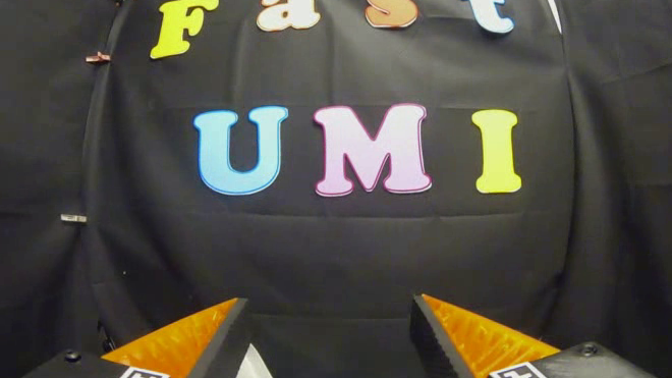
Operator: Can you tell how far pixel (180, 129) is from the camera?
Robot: About 43.0 inches
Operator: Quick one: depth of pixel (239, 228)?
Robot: About 40.2 inches
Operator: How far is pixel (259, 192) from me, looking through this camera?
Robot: About 40.8 inches
